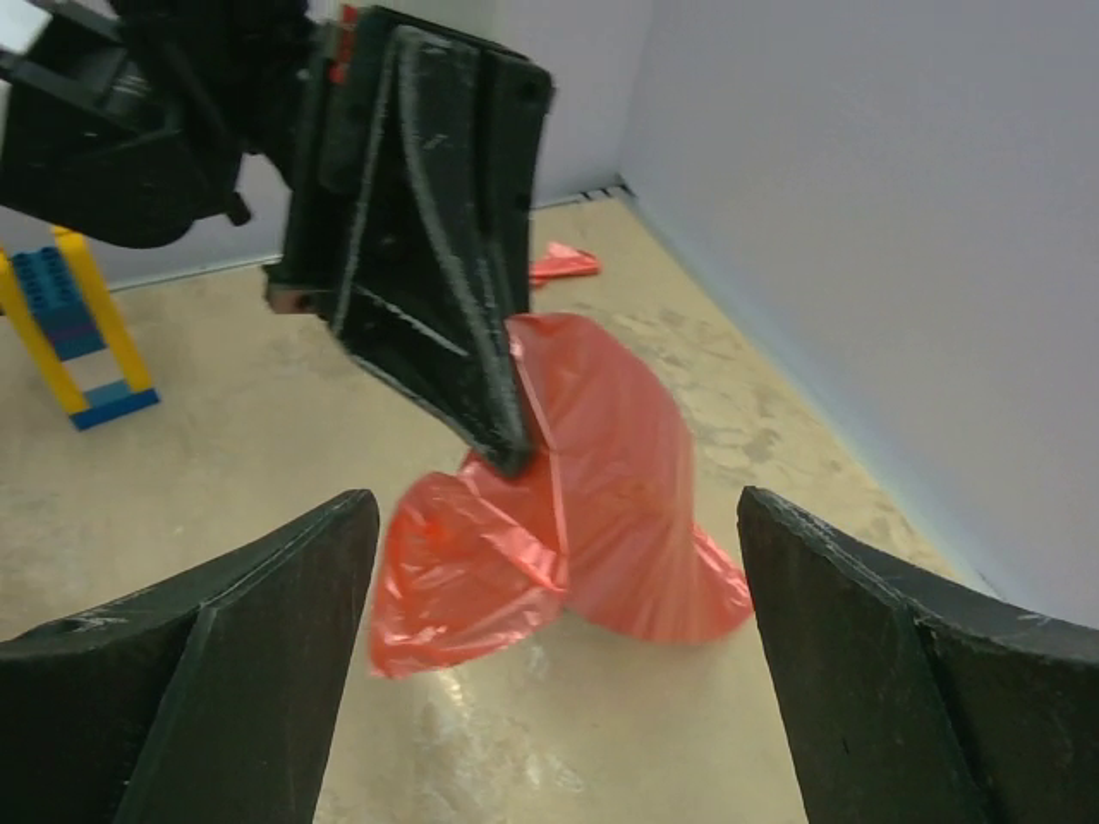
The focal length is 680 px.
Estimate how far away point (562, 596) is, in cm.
18.1
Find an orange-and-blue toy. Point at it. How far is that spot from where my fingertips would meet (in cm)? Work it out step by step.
Where the fingertips would meet: pixel (556, 503), depth: about 14.9 cm
Orange-and-blue toy: pixel (59, 308), depth: about 45.6 cm
Forward = object depth - fingertip depth = 45.6 - 14.9 = 30.7 cm
Right of the fingertips: about -34.3 cm
Down from the fingertips: about -9.6 cm
Distance = sqrt(forward^2 + right^2 + down^2) = sqrt(30.7^2 + (-34.3)^2 + (-9.6)^2) = 47.0 cm
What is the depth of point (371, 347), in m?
0.224
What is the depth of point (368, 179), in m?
0.197
